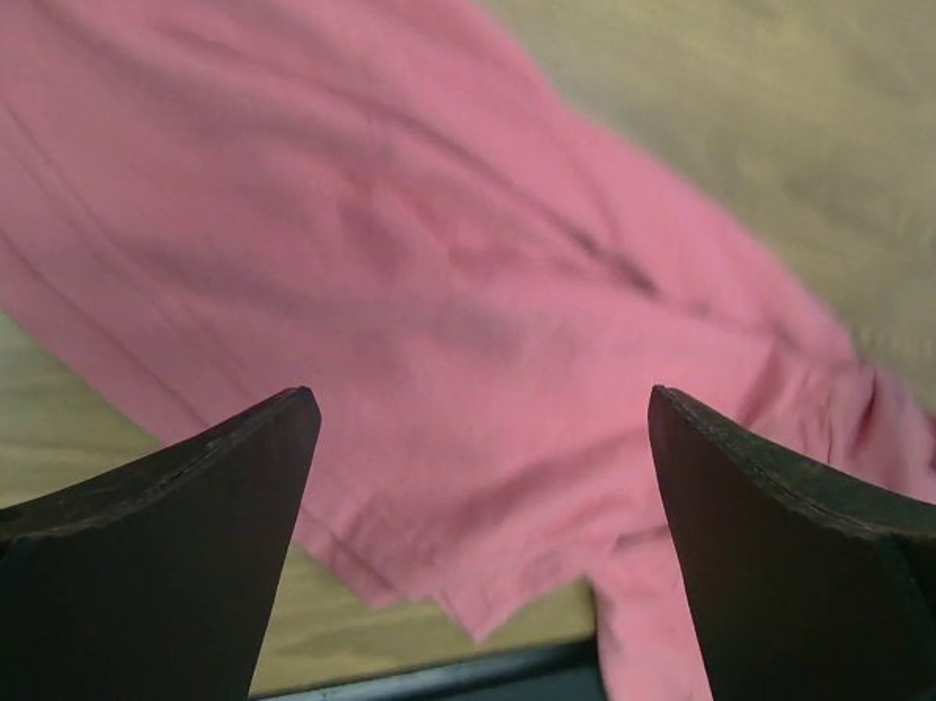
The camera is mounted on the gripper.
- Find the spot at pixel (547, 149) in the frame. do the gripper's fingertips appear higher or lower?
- In the frame, the gripper's fingertips appear lower than the spot at pixel (547, 149).
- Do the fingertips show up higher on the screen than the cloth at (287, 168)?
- No.
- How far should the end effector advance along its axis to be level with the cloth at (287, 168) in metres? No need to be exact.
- About 0.08 metres, forward only.
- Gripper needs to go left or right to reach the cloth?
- My answer: left.
